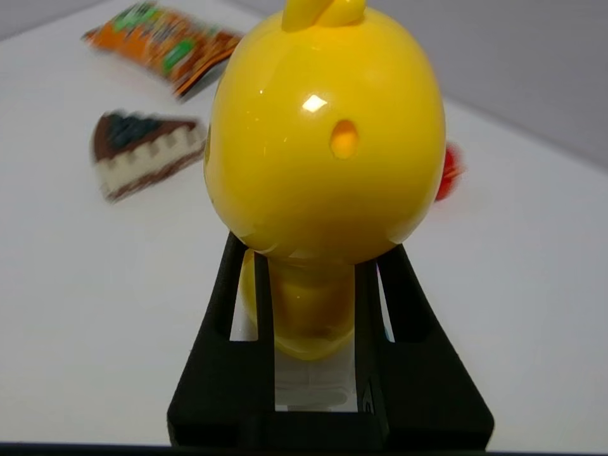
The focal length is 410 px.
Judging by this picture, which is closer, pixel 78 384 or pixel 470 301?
pixel 78 384

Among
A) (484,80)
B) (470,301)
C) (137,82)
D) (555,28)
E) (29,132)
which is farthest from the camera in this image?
(137,82)

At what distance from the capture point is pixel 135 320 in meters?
0.276

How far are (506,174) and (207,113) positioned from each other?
0.979 ft

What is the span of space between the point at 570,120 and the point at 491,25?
0.098m

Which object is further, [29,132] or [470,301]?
[29,132]

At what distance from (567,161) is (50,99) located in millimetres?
548

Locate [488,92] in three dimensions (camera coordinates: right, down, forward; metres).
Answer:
(0.164, -0.121, 0.385)

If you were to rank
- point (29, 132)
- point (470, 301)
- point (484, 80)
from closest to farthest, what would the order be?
point (470, 301), point (484, 80), point (29, 132)

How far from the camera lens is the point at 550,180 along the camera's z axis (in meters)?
0.358

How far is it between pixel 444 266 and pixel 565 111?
16.5cm

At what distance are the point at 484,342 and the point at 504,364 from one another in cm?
1.6

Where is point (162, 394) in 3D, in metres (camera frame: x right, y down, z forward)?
(-0.086, 0.101, 0.242)

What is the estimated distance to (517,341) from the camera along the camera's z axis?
0.869 feet

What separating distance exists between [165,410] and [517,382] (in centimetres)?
20.6

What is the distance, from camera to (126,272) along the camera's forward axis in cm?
30.4

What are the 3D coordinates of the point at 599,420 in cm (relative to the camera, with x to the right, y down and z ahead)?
(15.9, 10.4, 23.4)

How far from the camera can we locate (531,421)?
9.19 inches

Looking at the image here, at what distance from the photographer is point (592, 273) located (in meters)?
0.299

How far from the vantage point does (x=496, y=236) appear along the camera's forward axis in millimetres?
323

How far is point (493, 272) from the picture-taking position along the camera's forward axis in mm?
301

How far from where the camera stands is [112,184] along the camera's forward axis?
34.2cm

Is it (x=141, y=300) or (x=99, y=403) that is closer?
(x=99, y=403)
